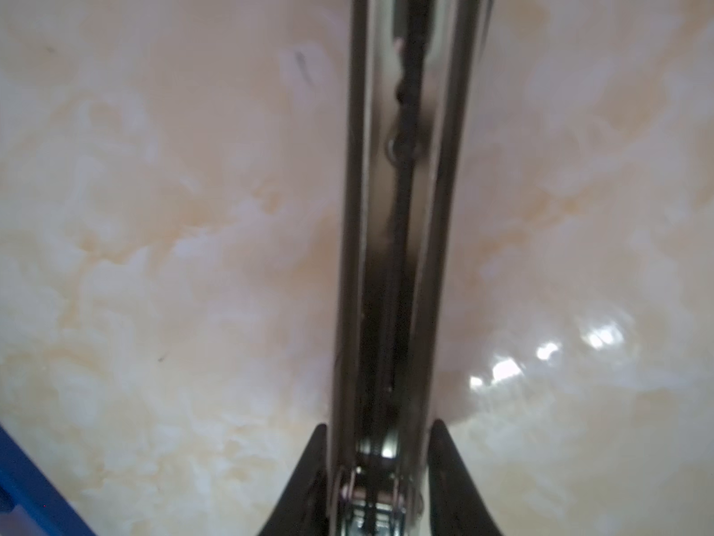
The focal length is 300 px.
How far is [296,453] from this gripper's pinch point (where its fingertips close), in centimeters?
3.0

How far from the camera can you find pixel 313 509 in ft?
0.223

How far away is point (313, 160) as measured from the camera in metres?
0.076

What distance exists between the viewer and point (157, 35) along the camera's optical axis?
75mm

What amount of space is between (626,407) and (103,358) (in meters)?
0.165

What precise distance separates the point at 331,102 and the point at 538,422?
0.100m

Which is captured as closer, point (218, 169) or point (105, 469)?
point (218, 169)

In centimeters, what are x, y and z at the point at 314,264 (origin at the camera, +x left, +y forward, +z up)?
(1.1, 8.4, 0.1)

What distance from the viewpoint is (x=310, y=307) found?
8.8cm

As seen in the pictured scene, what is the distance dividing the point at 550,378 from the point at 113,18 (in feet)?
0.462

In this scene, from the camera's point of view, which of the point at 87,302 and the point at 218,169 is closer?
the point at 218,169

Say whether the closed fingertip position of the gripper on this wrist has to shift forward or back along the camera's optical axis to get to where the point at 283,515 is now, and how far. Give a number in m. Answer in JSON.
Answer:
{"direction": "back", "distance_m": 0.032}

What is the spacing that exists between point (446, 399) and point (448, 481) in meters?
0.024

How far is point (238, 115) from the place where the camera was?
77mm

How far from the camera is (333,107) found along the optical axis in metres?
0.072

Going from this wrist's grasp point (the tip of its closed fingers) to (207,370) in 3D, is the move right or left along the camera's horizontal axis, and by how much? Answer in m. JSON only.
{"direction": "left", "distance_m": 0.054}

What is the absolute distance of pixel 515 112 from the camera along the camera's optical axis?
0.213 ft

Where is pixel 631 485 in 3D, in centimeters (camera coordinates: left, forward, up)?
(-8.4, 8.6, -6.2)

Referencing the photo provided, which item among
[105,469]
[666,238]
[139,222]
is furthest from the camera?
[105,469]

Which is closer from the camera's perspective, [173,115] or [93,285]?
[173,115]

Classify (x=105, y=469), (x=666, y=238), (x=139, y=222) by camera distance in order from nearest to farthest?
(x=666, y=238)
(x=139, y=222)
(x=105, y=469)

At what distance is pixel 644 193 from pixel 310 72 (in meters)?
0.081

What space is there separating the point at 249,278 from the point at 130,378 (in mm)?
60

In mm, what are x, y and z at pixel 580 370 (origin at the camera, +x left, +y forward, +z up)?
(-62, 79, -26)

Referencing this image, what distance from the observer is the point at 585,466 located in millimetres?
87

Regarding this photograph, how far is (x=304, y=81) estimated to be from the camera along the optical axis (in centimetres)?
7.2

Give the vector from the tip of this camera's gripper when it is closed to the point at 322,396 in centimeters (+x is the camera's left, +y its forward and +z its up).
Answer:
(1.6, 0.2, 1.2)
